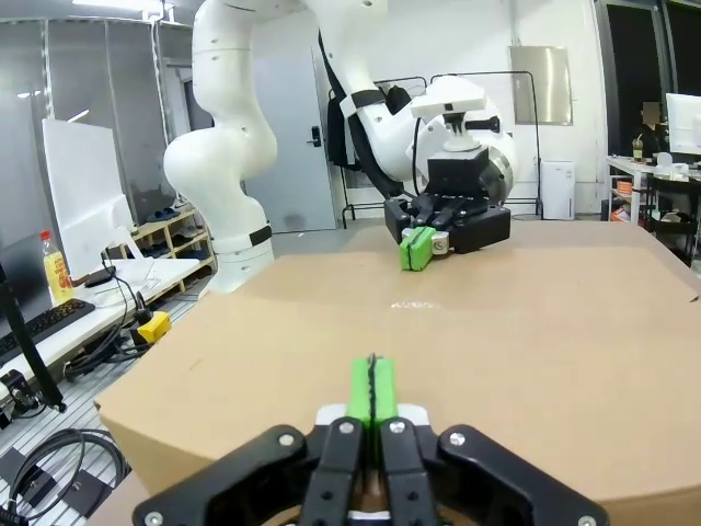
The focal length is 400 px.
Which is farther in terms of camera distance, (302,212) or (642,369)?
(302,212)

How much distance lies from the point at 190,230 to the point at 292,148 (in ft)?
4.42

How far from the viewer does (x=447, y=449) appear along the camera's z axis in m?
0.09

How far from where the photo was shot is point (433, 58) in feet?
11.23

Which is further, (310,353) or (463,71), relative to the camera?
(463,71)

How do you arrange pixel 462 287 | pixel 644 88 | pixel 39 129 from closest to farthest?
pixel 462 287 < pixel 39 129 < pixel 644 88

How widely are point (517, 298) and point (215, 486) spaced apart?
0.684ft

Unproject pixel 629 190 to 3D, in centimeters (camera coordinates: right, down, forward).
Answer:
(211.9, -62.2, 239.6)

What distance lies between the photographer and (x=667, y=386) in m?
0.13

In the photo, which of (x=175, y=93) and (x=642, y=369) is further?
(x=175, y=93)

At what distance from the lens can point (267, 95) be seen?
145.16 inches

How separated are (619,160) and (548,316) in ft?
10.99

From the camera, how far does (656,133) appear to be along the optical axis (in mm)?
2392

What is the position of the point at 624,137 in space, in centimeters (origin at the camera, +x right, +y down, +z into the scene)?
(271.1, -132.8, 302.7)

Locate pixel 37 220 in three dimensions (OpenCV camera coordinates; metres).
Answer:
(-2.128, -0.348, 2.037)

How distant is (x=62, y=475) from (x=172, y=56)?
3912 millimetres

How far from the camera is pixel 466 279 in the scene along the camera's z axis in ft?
0.90

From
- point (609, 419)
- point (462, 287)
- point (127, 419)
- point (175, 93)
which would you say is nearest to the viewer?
point (609, 419)

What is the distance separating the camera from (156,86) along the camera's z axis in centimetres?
299.1

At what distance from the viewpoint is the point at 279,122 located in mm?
3770

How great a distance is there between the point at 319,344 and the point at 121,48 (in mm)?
3592

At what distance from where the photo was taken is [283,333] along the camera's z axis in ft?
0.72

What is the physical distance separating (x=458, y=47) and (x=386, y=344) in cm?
398.1
